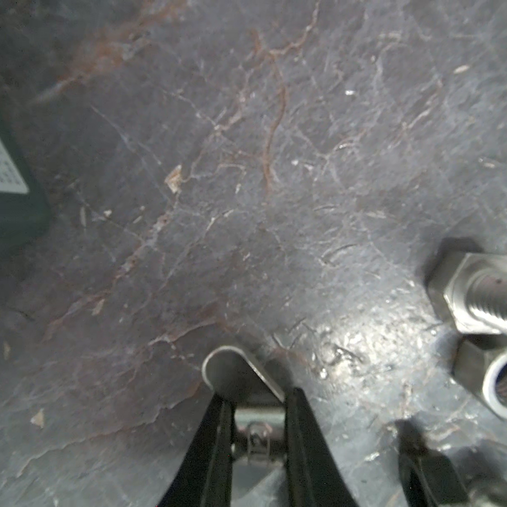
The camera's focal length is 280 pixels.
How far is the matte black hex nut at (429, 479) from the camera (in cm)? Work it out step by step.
Physical size ≈ 2.0 cm
Opposite edges: (400, 479), (460, 479)
Size in the image = 460 - 400 = 60 px
Depth = focal length * physical size / size in the image = 280 * 2.0 / 60 = 9.3 cm
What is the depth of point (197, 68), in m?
0.087
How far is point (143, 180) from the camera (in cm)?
9.0
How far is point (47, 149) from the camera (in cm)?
8.7
